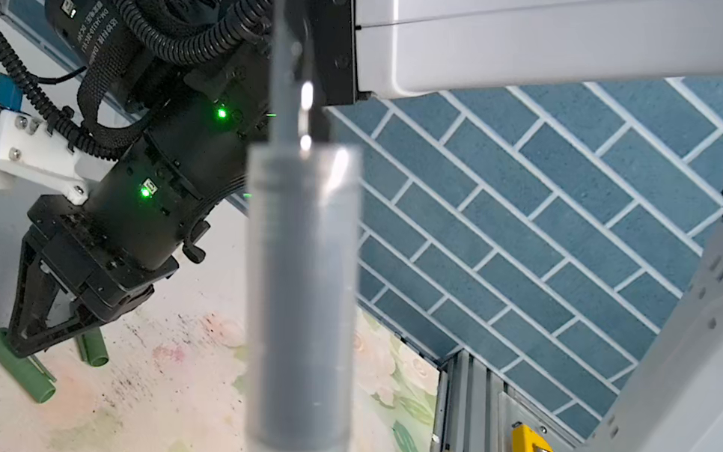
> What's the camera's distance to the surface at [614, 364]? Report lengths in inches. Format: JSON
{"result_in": 25.2}
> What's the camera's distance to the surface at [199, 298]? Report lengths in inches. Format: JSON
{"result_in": 17.2}
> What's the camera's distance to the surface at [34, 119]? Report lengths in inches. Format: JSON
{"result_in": 10.2}
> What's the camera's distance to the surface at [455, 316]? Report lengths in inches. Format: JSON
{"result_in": 25.7}
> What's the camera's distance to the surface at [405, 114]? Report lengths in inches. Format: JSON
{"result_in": 22.3}
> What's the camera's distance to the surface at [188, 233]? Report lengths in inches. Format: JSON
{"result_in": 10.4}
